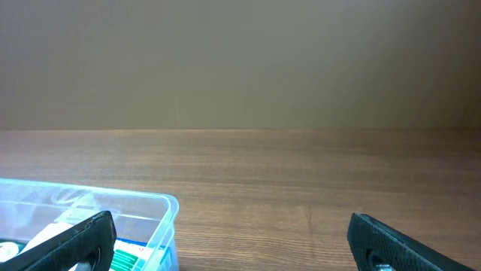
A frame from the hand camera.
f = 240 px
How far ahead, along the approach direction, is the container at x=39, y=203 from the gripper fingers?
about 17.2 cm
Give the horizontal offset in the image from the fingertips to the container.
25.7 cm to the left
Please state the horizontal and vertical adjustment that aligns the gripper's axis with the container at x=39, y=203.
25.7 cm to the left, 13.9 cm down
